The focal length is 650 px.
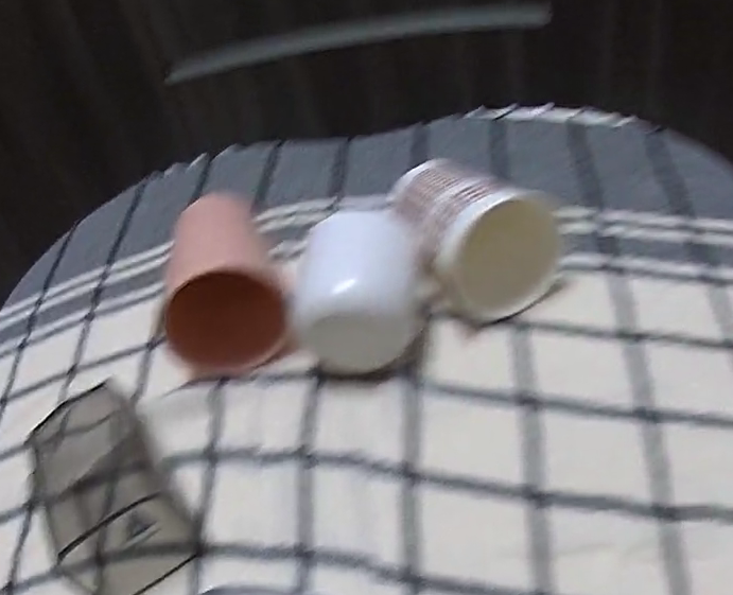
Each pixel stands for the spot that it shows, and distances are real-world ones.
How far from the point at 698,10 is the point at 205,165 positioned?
739mm

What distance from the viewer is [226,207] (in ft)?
1.31

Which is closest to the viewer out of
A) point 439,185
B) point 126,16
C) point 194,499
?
point 194,499

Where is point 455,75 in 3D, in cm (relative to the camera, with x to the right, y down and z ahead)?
(12.7, -35.1, 97.7)

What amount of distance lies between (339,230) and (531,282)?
10.9 cm

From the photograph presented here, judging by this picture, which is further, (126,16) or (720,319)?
(126,16)

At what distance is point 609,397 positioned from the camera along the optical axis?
0.31 meters

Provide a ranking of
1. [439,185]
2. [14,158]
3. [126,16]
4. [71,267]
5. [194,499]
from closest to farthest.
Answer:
[194,499] < [439,185] < [71,267] < [126,16] < [14,158]

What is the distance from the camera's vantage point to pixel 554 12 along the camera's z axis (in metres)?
0.88

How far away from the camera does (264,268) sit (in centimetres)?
34.6

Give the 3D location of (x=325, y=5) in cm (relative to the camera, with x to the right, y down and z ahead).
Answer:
(-7.1, -44.4, 91.8)

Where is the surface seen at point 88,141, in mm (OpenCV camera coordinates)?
(-506, -307, 1106)

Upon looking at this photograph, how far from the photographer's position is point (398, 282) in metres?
0.33

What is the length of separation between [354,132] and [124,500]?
84.3 cm

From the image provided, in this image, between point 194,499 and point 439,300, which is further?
point 439,300

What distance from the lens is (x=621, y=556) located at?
0.800 ft

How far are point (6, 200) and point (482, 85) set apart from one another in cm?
87.9

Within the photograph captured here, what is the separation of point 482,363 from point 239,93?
83.4 cm

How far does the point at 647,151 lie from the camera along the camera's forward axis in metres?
0.46

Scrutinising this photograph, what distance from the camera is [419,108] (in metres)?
1.03

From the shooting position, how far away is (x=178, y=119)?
1071mm

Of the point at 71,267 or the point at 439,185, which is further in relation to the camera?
the point at 71,267

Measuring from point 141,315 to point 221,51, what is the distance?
68.4 centimetres
